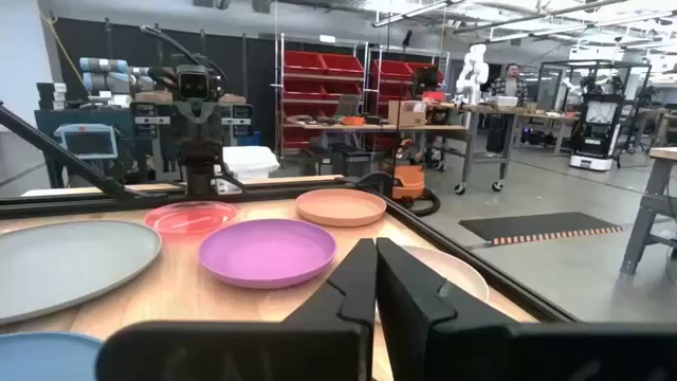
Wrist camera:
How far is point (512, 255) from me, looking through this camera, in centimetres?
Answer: Roughly 238.9 cm.
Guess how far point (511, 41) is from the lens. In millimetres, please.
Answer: Roughly 5578 mm.
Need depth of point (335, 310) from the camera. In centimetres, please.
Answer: Roughly 6.1 cm.
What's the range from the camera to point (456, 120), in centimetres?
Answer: Roughly 389.6 cm.
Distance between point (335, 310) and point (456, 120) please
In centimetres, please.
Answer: Roughly 414.8 cm.
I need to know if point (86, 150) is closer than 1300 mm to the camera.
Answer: Nope.
